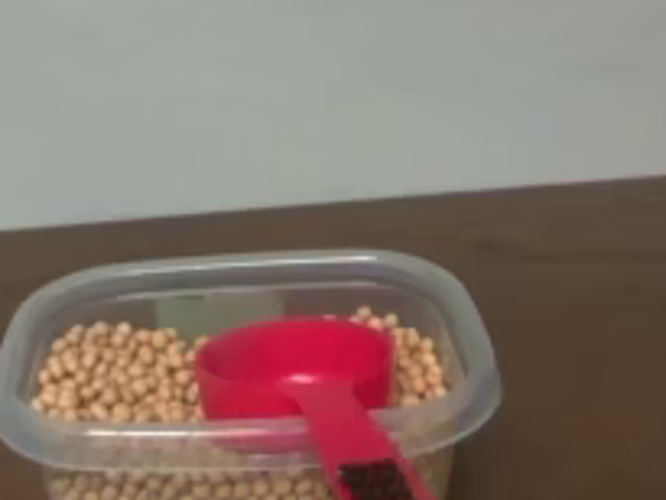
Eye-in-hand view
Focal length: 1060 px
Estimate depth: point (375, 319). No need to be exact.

39 centimetres

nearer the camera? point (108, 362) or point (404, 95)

point (108, 362)

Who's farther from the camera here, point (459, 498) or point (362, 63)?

point (362, 63)

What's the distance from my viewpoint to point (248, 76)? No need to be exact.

60 centimetres

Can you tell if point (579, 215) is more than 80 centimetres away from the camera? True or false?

false

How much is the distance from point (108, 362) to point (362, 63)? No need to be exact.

30 centimetres

